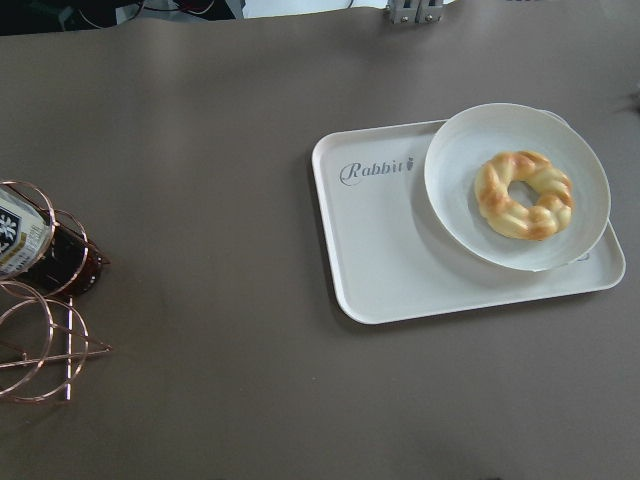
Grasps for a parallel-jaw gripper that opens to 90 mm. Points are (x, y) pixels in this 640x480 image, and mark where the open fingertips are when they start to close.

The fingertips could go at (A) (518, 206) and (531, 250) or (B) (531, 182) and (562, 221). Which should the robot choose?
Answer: A

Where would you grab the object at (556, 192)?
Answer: [[522, 198], [522, 251]]

